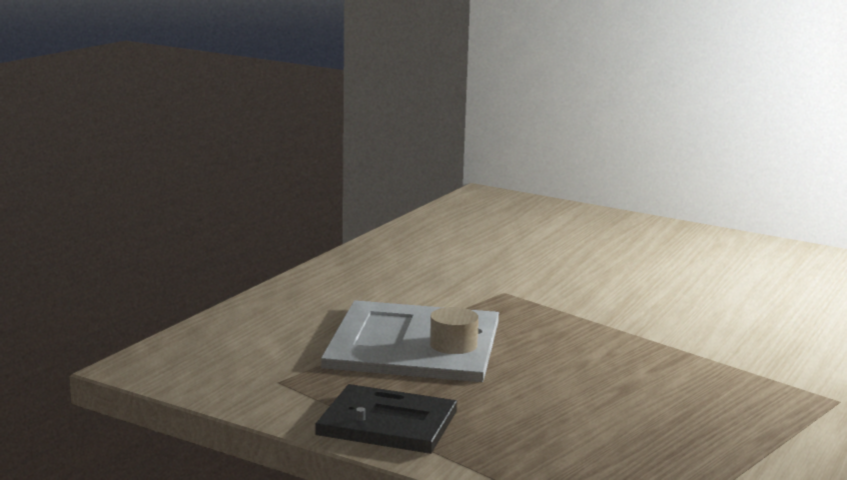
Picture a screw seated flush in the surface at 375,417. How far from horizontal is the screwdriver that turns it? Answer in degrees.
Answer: roughly 83°
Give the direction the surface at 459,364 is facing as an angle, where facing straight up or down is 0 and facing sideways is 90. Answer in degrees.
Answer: roughly 0°
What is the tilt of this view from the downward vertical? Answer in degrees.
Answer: roughly 72°
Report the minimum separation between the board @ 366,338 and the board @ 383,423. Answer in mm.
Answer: roughly 48 millimeters
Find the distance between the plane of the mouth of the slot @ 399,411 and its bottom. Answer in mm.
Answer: roughly 3 millimeters
